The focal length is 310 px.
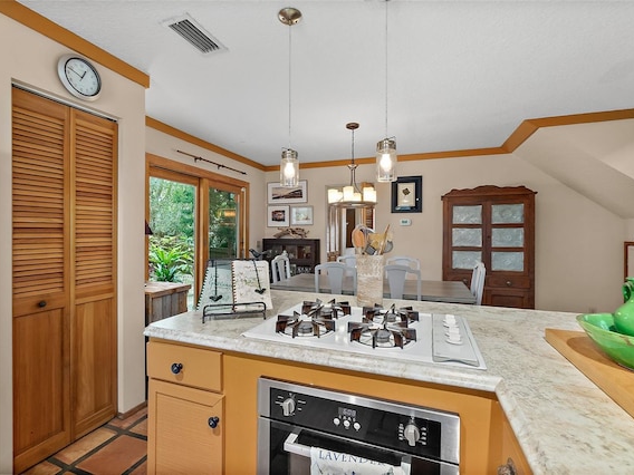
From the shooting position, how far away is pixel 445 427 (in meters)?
0.80

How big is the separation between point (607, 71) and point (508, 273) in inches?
94.1

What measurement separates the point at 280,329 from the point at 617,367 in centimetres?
94

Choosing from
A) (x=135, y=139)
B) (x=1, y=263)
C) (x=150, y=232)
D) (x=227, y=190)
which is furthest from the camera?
(x=227, y=190)

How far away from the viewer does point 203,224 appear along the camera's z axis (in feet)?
12.7

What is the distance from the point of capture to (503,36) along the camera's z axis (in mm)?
1750

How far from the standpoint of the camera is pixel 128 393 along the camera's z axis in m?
2.09

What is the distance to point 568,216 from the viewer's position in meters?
3.81

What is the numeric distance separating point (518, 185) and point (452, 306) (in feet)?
10.6

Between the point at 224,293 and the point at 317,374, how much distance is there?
576mm

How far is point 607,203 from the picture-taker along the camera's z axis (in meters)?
3.49

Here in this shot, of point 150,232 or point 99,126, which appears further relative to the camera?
point 150,232

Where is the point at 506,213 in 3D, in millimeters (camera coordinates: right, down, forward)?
(2360, -299, 3857)

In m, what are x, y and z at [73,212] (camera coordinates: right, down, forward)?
(-1.42, -0.15, 1.79)

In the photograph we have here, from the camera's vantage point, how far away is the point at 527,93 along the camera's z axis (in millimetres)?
2458

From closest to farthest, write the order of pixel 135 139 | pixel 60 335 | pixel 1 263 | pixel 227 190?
pixel 1 263 < pixel 60 335 < pixel 135 139 < pixel 227 190

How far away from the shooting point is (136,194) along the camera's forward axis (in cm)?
212

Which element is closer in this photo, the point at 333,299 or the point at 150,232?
the point at 333,299

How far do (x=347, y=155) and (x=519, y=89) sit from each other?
7.68 ft

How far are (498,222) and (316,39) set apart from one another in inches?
128

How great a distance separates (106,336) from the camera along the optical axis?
6.55 ft

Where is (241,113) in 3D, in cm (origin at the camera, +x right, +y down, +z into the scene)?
(-71, -118, 291)

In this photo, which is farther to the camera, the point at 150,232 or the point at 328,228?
the point at 328,228
